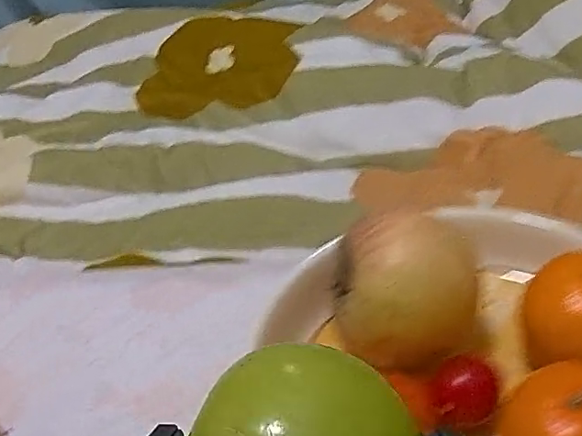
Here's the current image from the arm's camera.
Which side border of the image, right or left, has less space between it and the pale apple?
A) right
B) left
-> A)
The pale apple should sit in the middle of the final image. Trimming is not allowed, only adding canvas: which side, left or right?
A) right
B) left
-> A)
